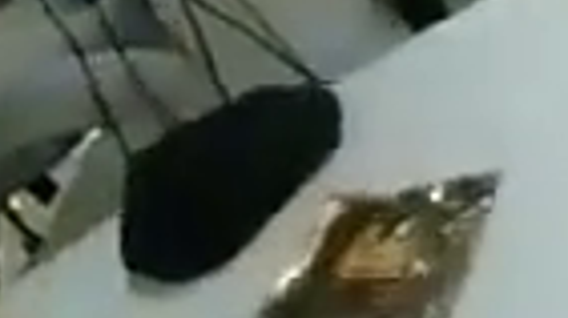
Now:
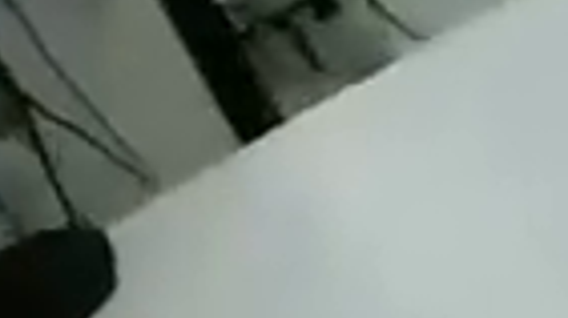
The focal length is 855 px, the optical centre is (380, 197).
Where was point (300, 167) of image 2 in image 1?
[532, 22]
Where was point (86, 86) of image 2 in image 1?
out of view
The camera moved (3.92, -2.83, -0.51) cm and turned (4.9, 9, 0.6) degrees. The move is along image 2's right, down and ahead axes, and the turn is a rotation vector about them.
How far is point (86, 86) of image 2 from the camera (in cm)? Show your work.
Match in image 1: out of view, so can't triangulate
Depth by eye ~ 165.7 cm
